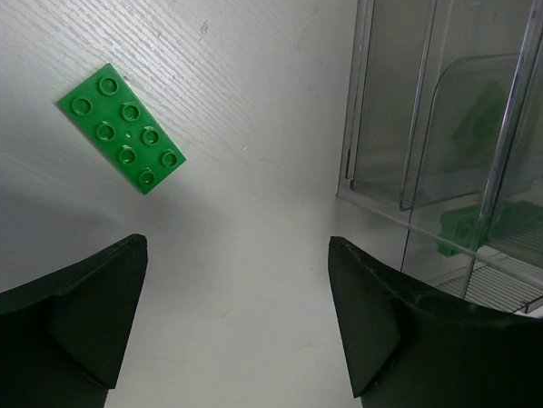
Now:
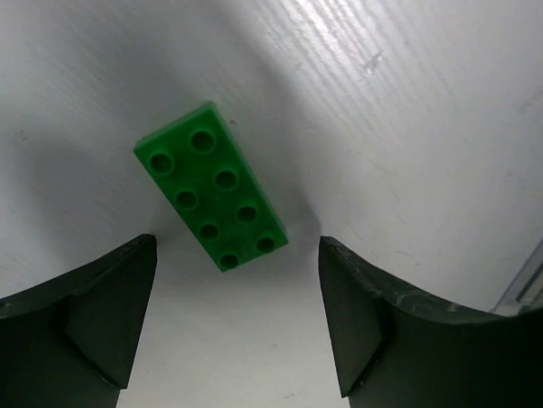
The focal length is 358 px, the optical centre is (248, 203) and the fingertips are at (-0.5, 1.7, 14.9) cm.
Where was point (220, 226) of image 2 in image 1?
[134, 150]
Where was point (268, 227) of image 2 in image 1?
[169, 147]
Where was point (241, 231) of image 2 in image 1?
[150, 153]
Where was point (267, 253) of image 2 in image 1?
[173, 166]
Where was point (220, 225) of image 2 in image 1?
[133, 150]
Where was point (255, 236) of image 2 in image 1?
[161, 155]
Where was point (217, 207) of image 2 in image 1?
[128, 136]
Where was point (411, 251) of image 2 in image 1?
[271, 157]
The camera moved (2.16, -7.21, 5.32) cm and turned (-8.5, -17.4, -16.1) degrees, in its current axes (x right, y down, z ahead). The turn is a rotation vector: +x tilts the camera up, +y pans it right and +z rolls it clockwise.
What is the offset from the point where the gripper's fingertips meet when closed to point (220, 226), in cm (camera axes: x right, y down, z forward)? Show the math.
Match in image 1: (134, 150)
Lens distortion: small
Corrected for the turn = (134, 150) rotated by (8.5, 17.4, 16.1) degrees = (269, 83)
Disparity in y = 83 - 226 = -143 px
Pixels from centre = 83 - 203 = -120 px
Depth = (focal length * move down - pixels from centre * move ahead) / disparity = (358 * (-7.21) - (-120) * 5.32) / (-143) = (-2581.18 - (-638.4)) / (-143) = -1942.78 / (-143) = 13.6 cm
Right of the camera = (x - centre x) * depth / focal length = (220 - 248) * 13.6 / 358 = -1.1 cm
Down from the camera = (y - centre y) * depth / focal length = (226 - 203) * 13.6 / 358 = 0.9 cm
From the fingertips = (right, down, depth) - fingertips = (-1.1, 0.9, 13.6) - (-0.5, 1.7, 14.9) = (-0.6, -0.8, -1.3) cm
If I closed now, would that point be between the fingertips? maybe
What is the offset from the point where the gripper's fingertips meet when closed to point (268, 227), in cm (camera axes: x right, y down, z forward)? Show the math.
Match in image 1: (169, 147)
Lens distortion: small
Corrected for the turn = (169, 147) rotated by (8.5, 17.4, 16.1) degrees = (304, 87)
Disparity in y = 87 - 227 = -140 px
Pixels from centre = 87 - 203 = -116 px
Depth = (focal length * move down - pixels from centre * move ahead) / disparity = (358 * (-7.21) - (-116) * 5.32) / (-140) = (-2581.18 - (-617.12)) / (-140) = -1964.06 / (-140) = 14.0 cm
Right of the camera = (x - centre x) * depth / focal length = (268 - 248) * 14.0 / 358 = 0.8 cm
Down from the camera = (y - centre y) * depth / focal length = (227 - 203) * 14.0 / 358 = 0.9 cm
From the fingertips = (right, down, depth) - fingertips = (0.8, 0.9, 14.0) - (-0.5, 1.7, 14.9) = (1.3, -0.8, -0.9) cm
If I closed now, would that point be between the fingertips? maybe
